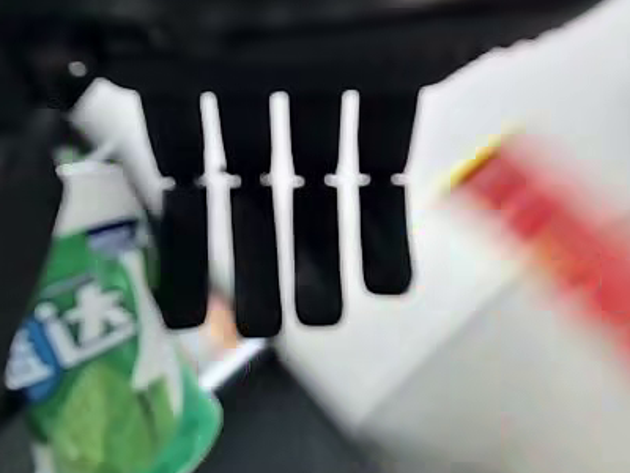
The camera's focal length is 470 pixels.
Prompt: Is the spot at (65, 361) less than 70 millimeters away from where the picture was taken?
Response: No

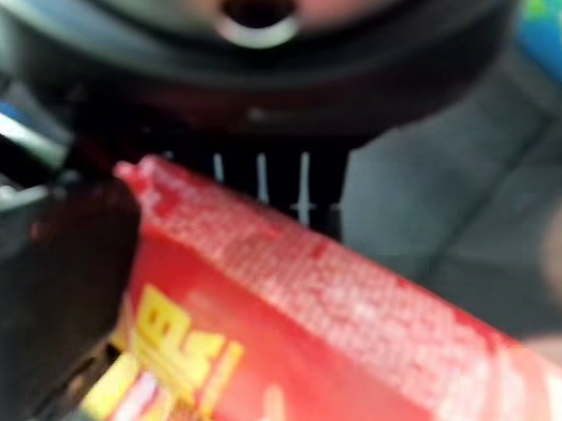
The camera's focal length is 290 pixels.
Prompt: Is the spot at (302, 275) less than 200 millimeters away from where the picture was taken?
Response: Yes

